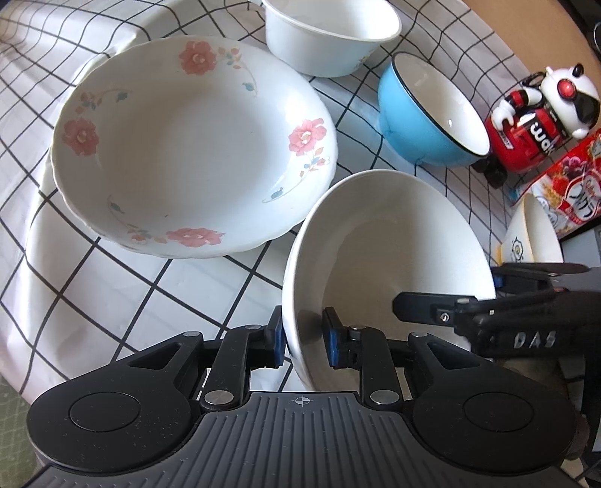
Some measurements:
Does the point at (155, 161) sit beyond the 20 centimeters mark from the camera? no
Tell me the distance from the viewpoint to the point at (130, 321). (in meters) 0.137 meters
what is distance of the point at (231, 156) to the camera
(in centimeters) 18.7 centimeters
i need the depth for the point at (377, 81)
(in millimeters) 316 millimeters
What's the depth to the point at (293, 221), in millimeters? 155 millimeters
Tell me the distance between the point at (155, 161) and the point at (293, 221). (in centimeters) 10.3 centimeters
